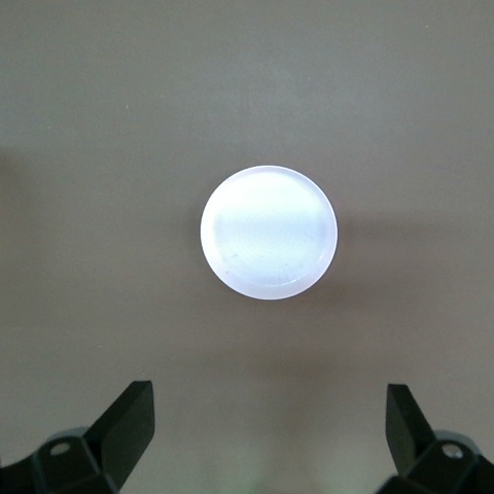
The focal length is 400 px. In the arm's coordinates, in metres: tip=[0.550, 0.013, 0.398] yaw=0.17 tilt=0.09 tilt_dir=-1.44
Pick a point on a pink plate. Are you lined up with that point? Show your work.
Pink plate: pixel (269, 233)
Going straight down, the gripper lands at: (290, 234)
Gap right in the picture: about -0.029 m
Gap up in the picture: about 0.002 m
Picture right, in the arm's axes = (cos(yaw), sin(yaw)) = (cos(0.17), sin(0.17)) = (0.986, 0.169)
Picture up, in the arm's axes = (-sin(yaw), cos(yaw)) = (-0.169, 0.986)
Move = gap right * picture right + gap up * picture up = -0.029 * (0.986, 0.169) + 0.002 * (-0.169, 0.986) = (-0.029, -0.003) m
Target = tip + move = (0.550, 0.013) + (-0.029, -0.003) = (0.521, 0.010) m
Distance to move = sqrt((-0.029)^2 + (-0.003)^2) = 0.029 m
Lined up (within 0.02 m)? 0.029 >= 0.02, so no
